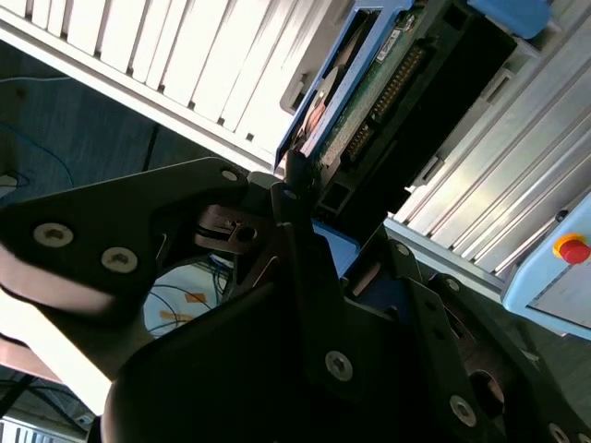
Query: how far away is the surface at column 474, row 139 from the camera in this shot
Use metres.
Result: 0.432 metres.
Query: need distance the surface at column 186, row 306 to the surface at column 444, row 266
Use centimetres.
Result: Approximately 127.1 centimetres.
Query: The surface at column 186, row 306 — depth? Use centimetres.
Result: Maybe 155.8 centimetres.
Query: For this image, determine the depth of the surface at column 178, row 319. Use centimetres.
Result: The camera is 160.0 centimetres from the surface at column 178, row 319.
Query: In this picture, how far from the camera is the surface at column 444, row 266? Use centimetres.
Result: Somewhere near 52.6 centimetres.
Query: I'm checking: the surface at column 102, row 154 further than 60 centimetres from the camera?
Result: yes
